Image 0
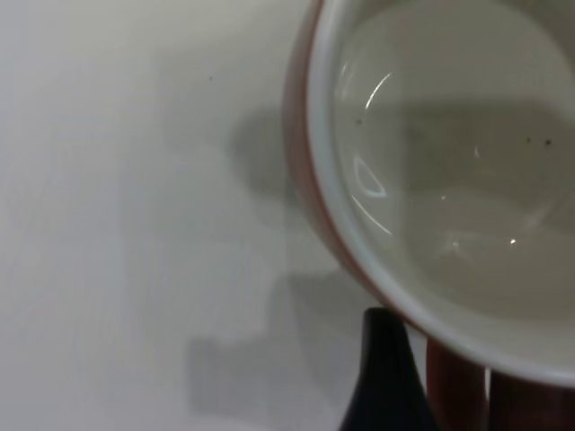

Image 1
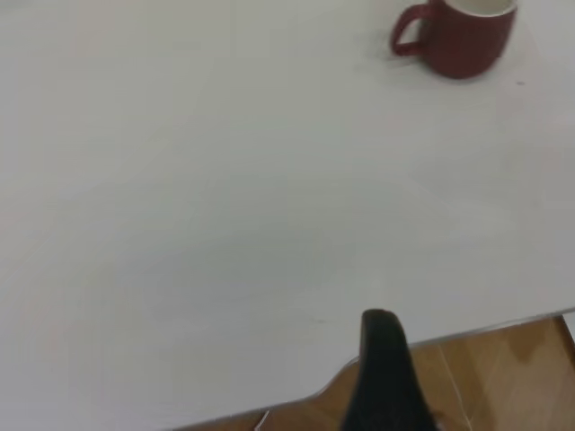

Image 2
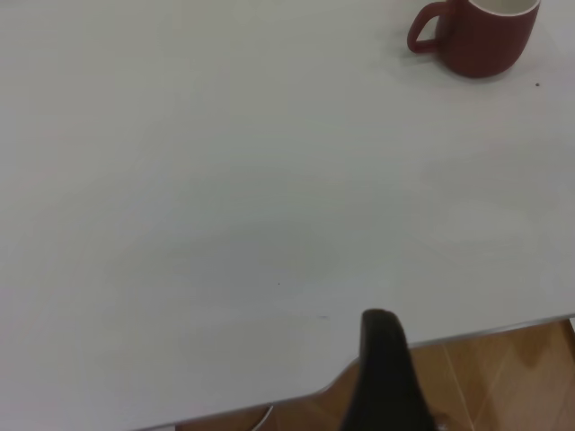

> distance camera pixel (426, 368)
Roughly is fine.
140cm or so.
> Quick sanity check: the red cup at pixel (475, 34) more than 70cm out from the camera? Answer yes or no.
no
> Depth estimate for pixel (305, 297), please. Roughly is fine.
About 49cm.
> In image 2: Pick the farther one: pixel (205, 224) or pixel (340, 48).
Pixel (340, 48) is further.
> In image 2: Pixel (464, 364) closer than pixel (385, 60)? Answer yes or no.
no
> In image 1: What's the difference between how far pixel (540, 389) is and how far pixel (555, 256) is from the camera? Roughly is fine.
Pixel (540, 389) sits 88cm further back.
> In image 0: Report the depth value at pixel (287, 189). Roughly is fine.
Roughly 19cm from the viewpoint.
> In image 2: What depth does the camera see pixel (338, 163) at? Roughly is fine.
The camera is 55cm from pixel (338, 163).
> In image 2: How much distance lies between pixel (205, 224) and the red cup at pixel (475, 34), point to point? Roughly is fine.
About 32cm apart.
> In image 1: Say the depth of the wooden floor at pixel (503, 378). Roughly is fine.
The camera is 140cm from the wooden floor at pixel (503, 378).
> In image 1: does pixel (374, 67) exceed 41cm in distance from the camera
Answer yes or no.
yes
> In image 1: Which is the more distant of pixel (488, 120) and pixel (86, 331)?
The more distant is pixel (488, 120).
